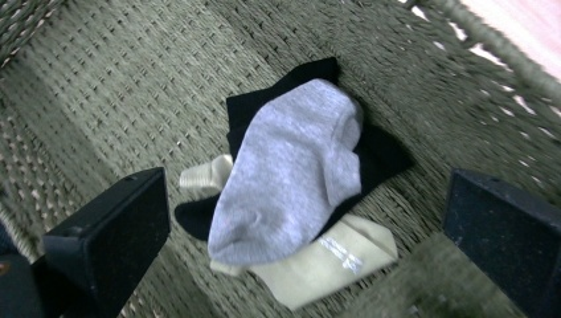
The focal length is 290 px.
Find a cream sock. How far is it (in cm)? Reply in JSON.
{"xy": [355, 248], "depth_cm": 19.5}
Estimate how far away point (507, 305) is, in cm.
9.3
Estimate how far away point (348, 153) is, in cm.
16.7
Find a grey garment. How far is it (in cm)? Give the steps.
Position in the image: (295, 176)
Endpoints: (261, 263), (334, 86)
Apparent size = sqrt((334 - 261)**2 + (263 - 86)**2) = 191 px
True size ~ 11.9 cm
Distance = focal length * true size / apparent size = 290 * 11.9 / 191 = 18.1 cm
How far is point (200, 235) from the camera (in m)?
0.184
